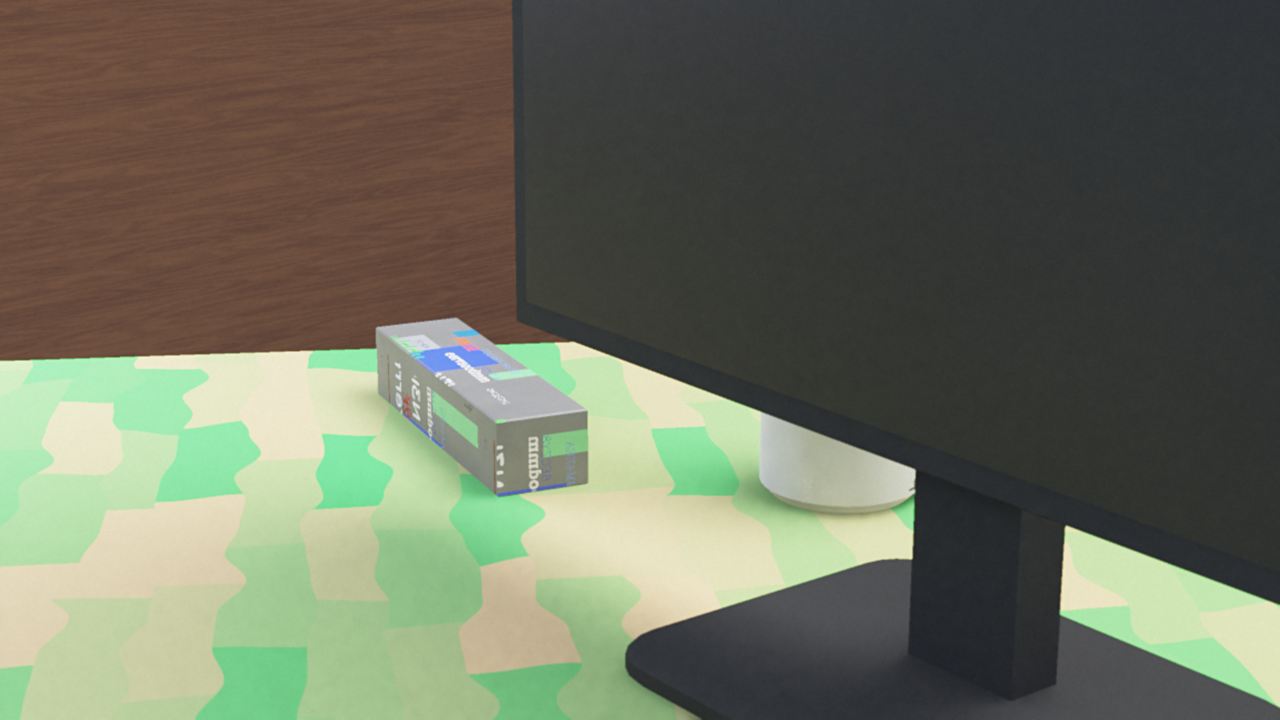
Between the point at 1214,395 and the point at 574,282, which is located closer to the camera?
the point at 1214,395

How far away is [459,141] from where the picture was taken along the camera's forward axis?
3887mm

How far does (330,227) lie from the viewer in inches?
147.31

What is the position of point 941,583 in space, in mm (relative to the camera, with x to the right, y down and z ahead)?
(116, 86, 846)

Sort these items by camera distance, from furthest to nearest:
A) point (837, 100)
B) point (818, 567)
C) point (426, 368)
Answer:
point (426, 368) → point (818, 567) → point (837, 100)

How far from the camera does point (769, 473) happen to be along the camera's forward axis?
3.474 ft

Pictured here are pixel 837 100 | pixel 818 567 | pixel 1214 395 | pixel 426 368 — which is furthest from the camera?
pixel 426 368

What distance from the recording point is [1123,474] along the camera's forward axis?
2.458ft

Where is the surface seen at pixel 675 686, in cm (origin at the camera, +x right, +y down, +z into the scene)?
(1.4, 12.5, 84.2)

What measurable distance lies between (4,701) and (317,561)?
0.177 m

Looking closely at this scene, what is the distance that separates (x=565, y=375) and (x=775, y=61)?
437 millimetres

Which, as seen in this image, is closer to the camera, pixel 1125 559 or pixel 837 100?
pixel 837 100

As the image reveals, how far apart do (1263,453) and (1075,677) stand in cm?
17.6

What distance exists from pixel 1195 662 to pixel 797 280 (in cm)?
22.3

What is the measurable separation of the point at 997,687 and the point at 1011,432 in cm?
10.7

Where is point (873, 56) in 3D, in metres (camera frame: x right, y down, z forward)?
(0.086, -0.112, 0.810)

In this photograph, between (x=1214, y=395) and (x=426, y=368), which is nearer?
(x=1214, y=395)

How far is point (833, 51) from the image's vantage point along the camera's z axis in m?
0.827

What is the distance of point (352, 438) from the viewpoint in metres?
1.153

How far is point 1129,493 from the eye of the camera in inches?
29.47

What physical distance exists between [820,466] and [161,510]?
31.5 cm

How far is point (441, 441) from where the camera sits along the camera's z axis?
1134mm

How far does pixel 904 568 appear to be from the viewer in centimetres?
95.4
